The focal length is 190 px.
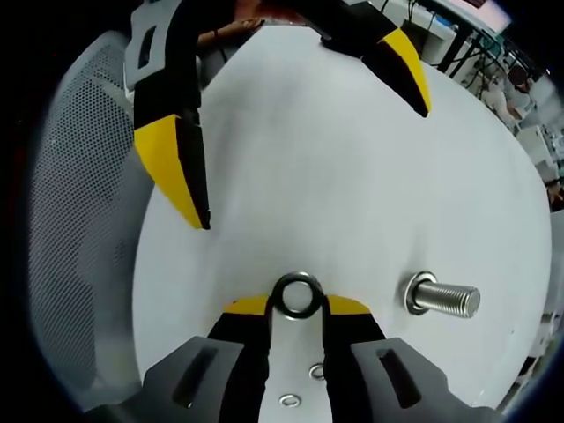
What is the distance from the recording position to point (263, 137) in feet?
0.49

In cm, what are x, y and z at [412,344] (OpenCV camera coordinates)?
(10.9, 11.3, 10.7)

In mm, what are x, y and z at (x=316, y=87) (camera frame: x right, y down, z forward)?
(29, -134, 162)

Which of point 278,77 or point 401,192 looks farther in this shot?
point 278,77

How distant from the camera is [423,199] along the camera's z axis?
134mm

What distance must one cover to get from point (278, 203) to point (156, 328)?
16.1 centimetres

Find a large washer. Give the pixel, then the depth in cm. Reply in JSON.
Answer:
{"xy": [297, 278], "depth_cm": 12.3}

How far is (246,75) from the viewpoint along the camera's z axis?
0.17m

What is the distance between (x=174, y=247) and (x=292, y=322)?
4.24 inches

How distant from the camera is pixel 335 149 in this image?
5.69 inches

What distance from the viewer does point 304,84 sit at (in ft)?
0.54

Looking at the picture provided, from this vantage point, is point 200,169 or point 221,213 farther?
point 221,213

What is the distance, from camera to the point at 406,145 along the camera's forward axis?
5.74 inches

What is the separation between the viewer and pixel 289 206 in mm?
135

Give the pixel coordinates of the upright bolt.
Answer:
(441, 299)

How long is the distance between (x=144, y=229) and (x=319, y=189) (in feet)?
0.52

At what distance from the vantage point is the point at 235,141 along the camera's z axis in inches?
5.83

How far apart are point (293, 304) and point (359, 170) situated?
0.374 ft

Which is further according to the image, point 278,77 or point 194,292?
point 278,77
